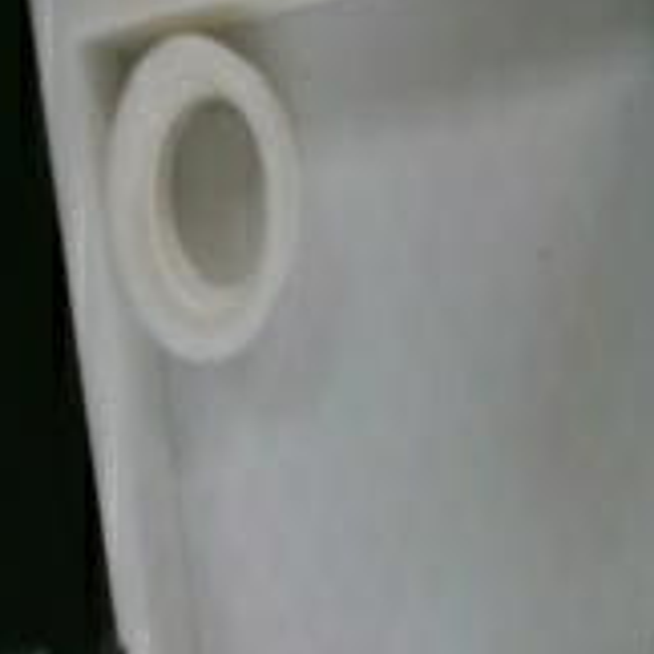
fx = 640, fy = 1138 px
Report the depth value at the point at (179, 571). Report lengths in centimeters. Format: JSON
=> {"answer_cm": 14.8}
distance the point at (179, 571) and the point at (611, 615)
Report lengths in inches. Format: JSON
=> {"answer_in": 4.0}
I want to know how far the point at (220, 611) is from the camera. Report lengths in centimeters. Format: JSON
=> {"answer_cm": 15.2}
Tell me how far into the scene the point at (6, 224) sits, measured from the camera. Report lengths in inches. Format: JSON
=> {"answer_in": 5.9}
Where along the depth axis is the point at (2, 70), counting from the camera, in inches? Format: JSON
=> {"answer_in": 5.7}
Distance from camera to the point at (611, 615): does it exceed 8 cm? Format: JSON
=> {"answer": true}
